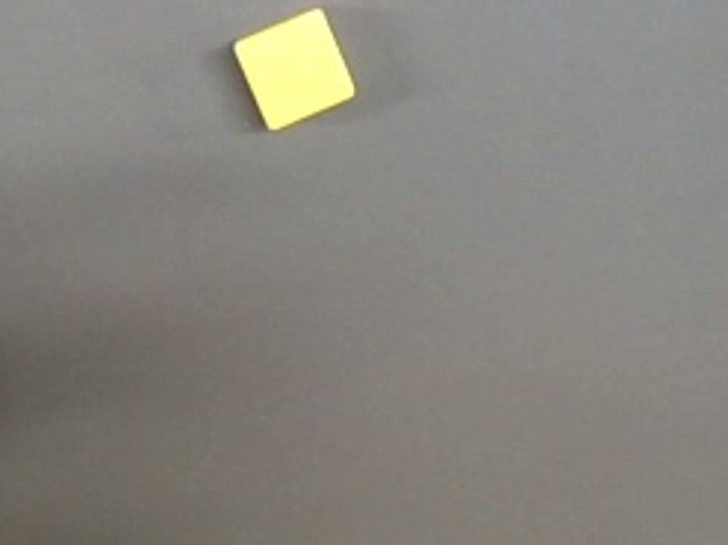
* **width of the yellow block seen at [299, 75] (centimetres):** 5.0
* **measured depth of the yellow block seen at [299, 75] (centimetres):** 60.8
